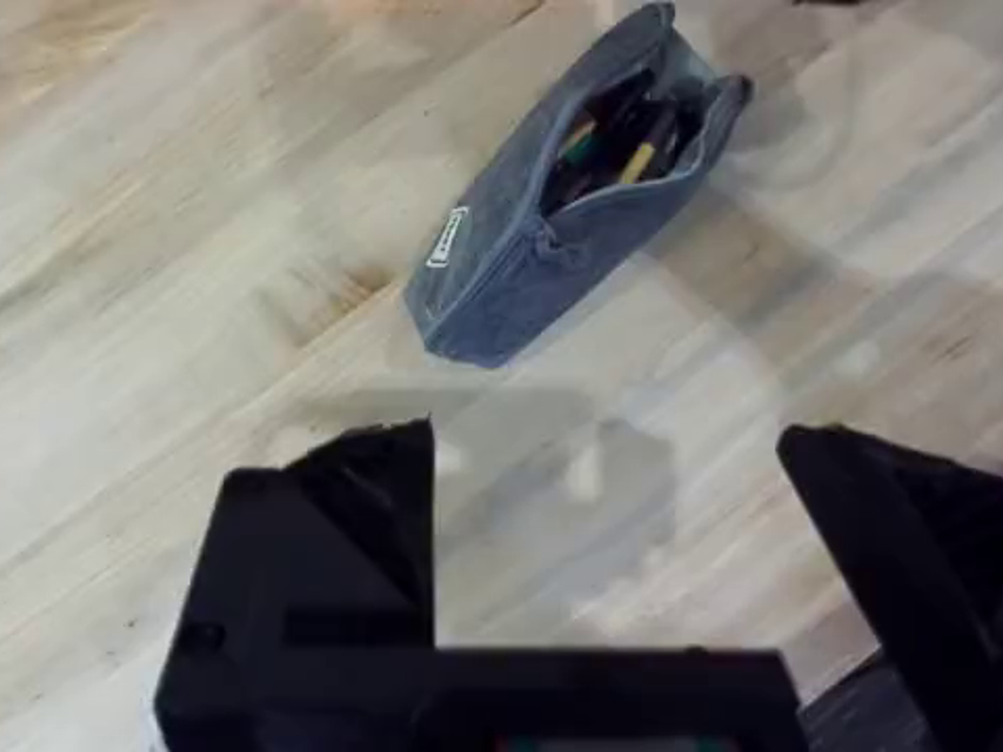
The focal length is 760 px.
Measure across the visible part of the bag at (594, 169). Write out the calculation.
Physical span ≈ 23.7 cm
Endpoints: (425, 339), (702, 61)
Apparent span = √((702 - 425)² + (339 - 61)²) = 392 px
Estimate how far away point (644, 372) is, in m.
0.476
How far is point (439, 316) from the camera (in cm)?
41.1
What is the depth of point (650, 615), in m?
0.464
